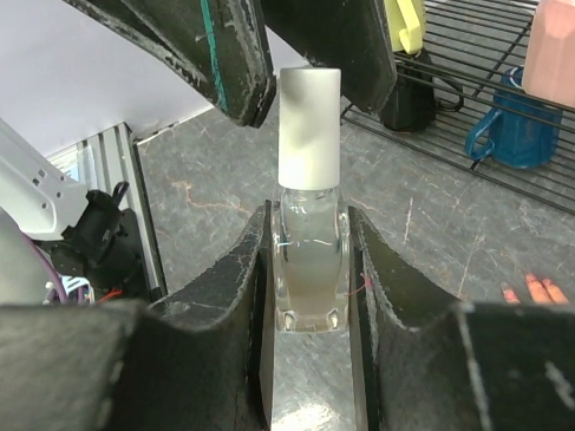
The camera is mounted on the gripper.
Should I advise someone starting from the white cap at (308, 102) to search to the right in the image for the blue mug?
yes
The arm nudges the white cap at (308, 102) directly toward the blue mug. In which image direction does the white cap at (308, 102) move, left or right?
right
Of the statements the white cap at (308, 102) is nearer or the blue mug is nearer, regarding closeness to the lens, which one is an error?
the blue mug is nearer
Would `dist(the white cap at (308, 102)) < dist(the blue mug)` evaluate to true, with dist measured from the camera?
yes
